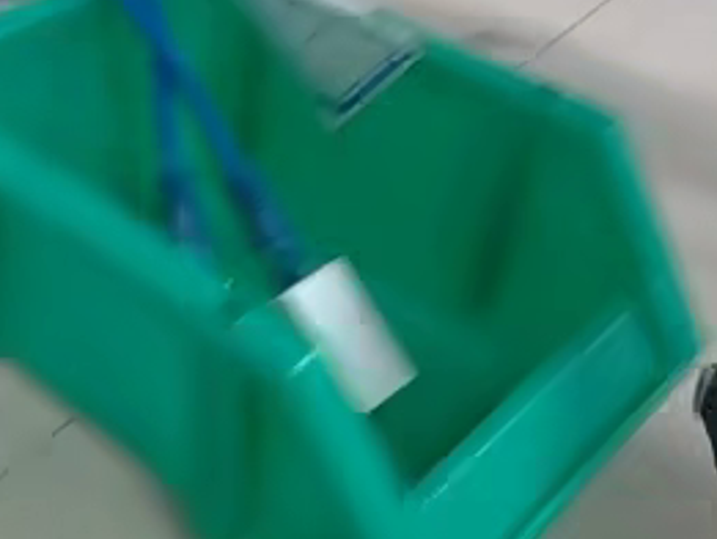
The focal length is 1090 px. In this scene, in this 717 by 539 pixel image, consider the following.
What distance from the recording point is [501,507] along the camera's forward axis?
0.22 metres

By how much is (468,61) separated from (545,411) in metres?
0.09

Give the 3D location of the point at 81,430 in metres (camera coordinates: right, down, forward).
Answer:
(-0.070, 0.041, 0.268)

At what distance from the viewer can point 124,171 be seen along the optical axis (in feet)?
0.98

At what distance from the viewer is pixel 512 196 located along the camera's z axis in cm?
27.1

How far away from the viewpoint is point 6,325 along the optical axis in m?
0.27

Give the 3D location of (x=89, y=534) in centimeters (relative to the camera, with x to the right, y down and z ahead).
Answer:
(-6.2, 6.2, 24.3)

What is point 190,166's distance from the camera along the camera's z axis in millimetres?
302

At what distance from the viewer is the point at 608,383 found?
0.24 m

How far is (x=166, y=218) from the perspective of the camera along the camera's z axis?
1.003 ft

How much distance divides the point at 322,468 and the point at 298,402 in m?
0.01

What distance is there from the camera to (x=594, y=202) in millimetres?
257

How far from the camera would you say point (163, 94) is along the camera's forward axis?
286mm

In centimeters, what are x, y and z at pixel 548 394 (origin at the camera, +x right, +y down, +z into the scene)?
(3.9, 2.6, 23.0)
